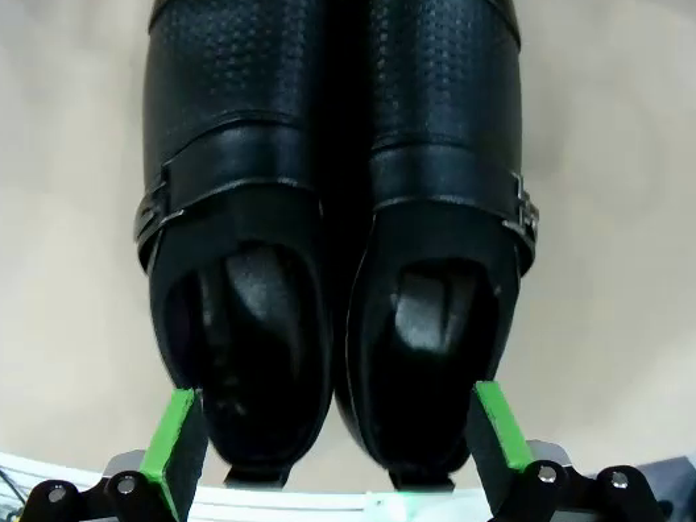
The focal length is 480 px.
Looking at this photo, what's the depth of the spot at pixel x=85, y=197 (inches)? about 8.9 inches
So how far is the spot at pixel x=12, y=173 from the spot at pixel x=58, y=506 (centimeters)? about 20.9 centimeters
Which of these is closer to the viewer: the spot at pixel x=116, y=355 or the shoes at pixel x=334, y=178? the shoes at pixel x=334, y=178
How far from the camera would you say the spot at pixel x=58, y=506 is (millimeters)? about 82 millimeters
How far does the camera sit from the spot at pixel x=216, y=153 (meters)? about 0.148 meters
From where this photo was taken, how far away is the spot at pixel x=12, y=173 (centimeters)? about 21.7 centimeters
